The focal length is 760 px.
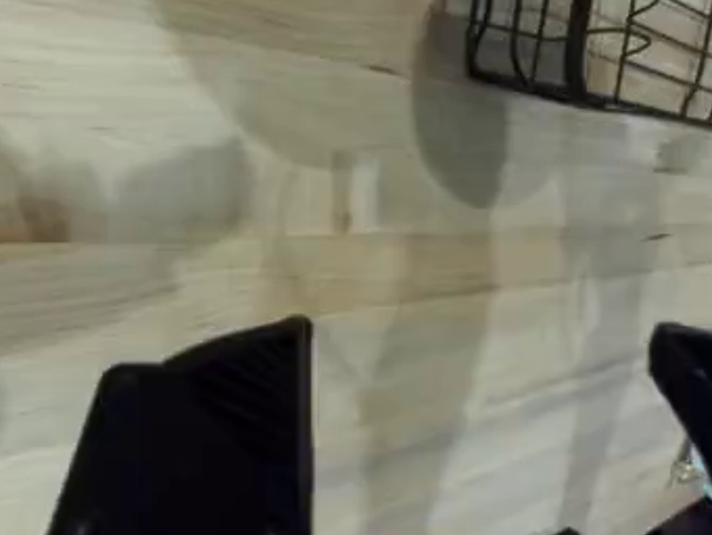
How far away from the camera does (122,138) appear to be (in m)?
0.319

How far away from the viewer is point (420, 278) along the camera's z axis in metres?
0.484

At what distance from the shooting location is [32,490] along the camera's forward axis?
1.067ft

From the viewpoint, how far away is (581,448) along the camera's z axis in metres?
0.709

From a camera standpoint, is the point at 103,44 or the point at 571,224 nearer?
the point at 103,44

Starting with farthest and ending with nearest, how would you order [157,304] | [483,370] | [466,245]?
[483,370], [466,245], [157,304]

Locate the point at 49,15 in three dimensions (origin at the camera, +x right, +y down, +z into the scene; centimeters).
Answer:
(-11.8, -9.6, 28.6)

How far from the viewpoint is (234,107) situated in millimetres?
356

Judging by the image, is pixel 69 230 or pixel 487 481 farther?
pixel 487 481

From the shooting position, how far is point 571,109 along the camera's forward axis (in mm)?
565

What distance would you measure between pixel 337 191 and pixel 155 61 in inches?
5.05

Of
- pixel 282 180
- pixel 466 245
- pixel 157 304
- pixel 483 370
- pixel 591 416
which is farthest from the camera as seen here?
pixel 591 416

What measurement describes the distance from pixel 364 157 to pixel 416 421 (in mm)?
191

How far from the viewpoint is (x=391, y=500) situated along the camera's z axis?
51.7cm

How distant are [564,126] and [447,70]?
145mm

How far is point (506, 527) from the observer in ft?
2.105

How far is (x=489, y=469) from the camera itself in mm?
600

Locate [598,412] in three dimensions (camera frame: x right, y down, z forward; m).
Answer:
(0.223, 0.135, 0.717)

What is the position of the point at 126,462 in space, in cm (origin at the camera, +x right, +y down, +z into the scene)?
(-4.2, 3.6, 13.7)

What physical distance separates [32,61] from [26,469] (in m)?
0.171

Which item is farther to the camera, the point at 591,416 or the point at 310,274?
the point at 591,416

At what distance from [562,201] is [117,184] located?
1.208 feet

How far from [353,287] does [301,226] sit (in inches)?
2.29
